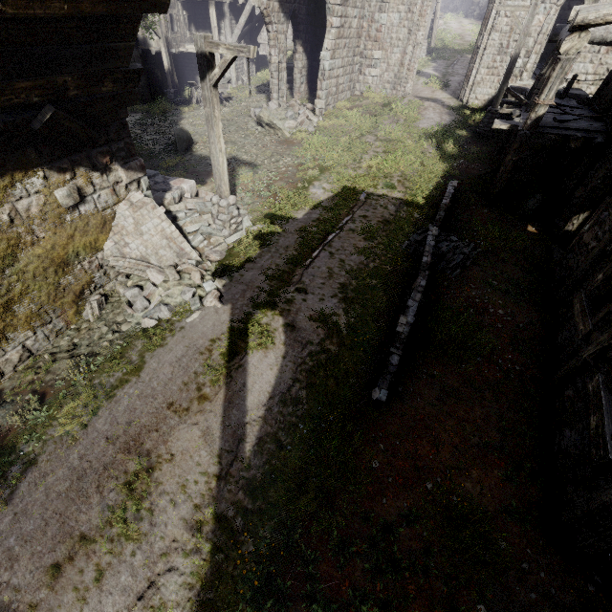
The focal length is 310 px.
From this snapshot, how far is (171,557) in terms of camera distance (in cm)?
422

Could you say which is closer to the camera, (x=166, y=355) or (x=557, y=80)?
(x=166, y=355)

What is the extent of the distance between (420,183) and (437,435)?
9.90 meters

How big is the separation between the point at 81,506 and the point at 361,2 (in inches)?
960

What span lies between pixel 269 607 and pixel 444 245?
28.8 ft

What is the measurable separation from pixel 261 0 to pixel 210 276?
15602mm

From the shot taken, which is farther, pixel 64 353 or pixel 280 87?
pixel 280 87

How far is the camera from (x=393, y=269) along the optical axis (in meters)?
8.62

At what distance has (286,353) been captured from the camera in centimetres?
652

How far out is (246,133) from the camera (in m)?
16.0

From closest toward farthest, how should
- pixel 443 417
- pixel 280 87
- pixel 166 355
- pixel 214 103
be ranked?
pixel 443 417 → pixel 166 355 → pixel 214 103 → pixel 280 87

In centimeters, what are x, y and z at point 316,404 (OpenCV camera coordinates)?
(19, 187, 582)

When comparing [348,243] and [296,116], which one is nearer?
[348,243]

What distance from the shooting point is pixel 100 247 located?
7293 millimetres

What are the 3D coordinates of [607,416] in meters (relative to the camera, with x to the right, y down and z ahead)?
(4.40, 1.61, 4.46)

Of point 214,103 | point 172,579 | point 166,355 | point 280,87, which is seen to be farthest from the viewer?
point 280,87

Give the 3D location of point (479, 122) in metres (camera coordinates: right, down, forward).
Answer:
(9.31, -9.83, 16.42)

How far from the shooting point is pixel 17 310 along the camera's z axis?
6.03 metres

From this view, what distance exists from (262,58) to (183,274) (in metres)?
37.3

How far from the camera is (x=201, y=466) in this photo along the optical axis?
16.5ft

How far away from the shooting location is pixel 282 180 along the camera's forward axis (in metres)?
12.4

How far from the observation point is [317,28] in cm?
1922

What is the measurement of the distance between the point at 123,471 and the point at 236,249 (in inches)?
241
